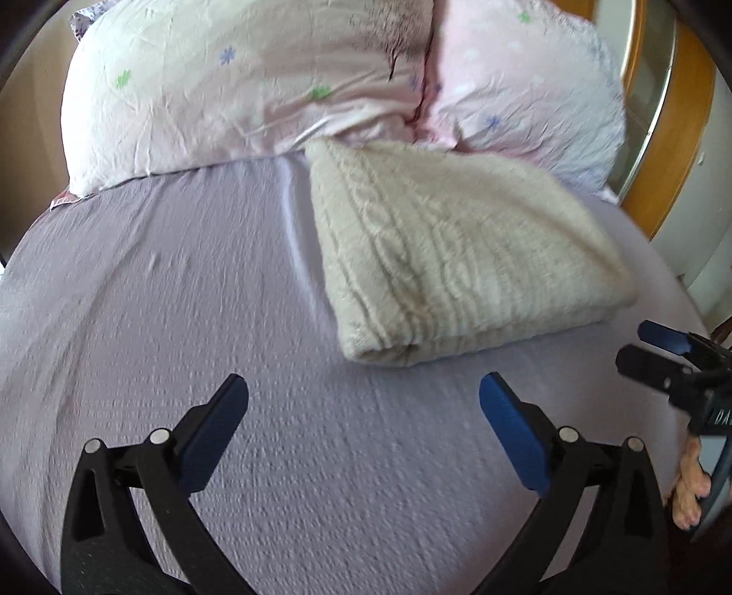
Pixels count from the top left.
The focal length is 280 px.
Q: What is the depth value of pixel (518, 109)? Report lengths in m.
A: 0.271 metres from the camera.
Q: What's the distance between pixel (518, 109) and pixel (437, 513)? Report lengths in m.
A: Around 0.434 metres.
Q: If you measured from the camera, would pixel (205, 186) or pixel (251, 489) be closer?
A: It's pixel (251, 489).
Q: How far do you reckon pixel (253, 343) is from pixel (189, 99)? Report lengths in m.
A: Looks like 0.274 metres.
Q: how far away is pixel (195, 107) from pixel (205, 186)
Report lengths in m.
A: 0.095 metres or so.
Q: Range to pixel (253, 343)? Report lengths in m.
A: Looks like 0.149 metres.
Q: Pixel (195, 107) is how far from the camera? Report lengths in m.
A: Around 0.210 metres.
